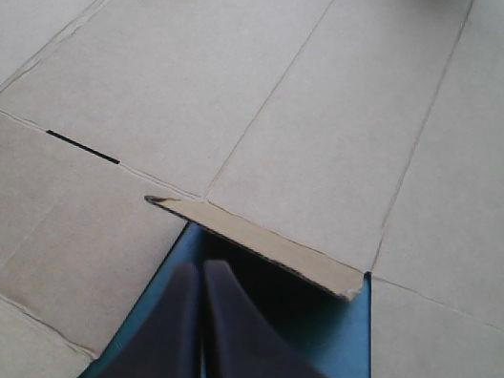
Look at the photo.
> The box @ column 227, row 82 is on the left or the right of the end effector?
Right, as far as I can tell.
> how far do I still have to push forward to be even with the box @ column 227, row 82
241 mm forward.
